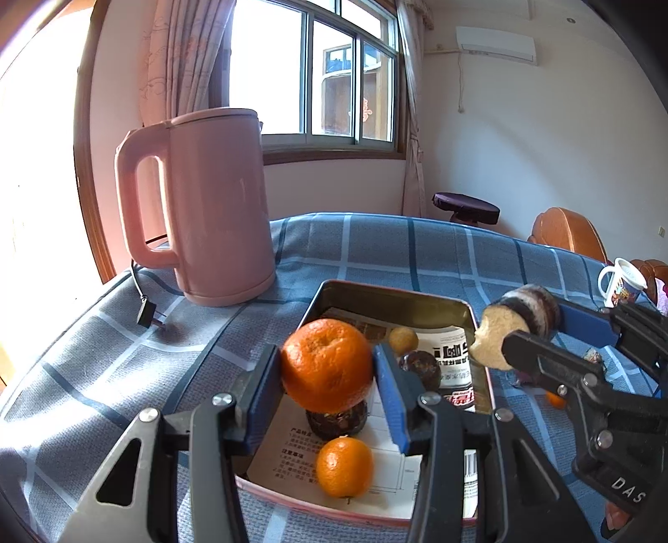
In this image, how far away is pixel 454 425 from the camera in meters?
0.06

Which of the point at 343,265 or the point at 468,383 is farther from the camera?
the point at 343,265

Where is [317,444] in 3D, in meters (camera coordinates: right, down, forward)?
(-0.006, 0.109, 0.152)

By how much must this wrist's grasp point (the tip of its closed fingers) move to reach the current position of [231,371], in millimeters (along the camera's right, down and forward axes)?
(-81, 38, 69)

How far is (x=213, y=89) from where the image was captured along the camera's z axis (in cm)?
70.7

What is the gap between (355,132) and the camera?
1.57 metres

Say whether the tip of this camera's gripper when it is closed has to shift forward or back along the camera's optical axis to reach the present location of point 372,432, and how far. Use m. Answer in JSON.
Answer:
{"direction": "forward", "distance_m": 0.029}

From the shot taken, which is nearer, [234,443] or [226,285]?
[234,443]

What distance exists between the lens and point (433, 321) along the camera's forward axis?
24.4 cm

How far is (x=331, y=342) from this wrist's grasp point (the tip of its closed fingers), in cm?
2.2

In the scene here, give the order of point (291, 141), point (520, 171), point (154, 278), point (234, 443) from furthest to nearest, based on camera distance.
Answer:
point (520, 171) → point (291, 141) → point (154, 278) → point (234, 443)

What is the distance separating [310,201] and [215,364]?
1.30 metres

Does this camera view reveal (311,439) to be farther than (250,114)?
No

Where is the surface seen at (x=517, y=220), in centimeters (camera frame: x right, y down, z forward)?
(180.5, -62.0, 186.4)

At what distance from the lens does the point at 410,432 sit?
6.6 cm

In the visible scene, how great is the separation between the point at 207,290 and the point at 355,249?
221 mm

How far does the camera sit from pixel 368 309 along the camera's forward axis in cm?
25.9

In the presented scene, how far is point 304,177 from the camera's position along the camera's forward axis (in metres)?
1.28

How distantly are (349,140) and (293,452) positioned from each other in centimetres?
181.7

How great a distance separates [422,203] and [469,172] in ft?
1.92

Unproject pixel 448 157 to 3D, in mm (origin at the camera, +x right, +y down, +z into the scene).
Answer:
(1188, -1258, 2067)

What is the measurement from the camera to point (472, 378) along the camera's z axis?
177 mm

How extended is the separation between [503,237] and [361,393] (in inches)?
16.41

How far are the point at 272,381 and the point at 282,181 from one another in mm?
1228

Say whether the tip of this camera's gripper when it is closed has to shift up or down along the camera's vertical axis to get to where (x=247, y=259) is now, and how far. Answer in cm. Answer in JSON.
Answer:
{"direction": "up", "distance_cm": 6.6}

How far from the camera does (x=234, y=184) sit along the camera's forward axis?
0.25 m

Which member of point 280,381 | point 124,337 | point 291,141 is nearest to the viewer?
point 280,381
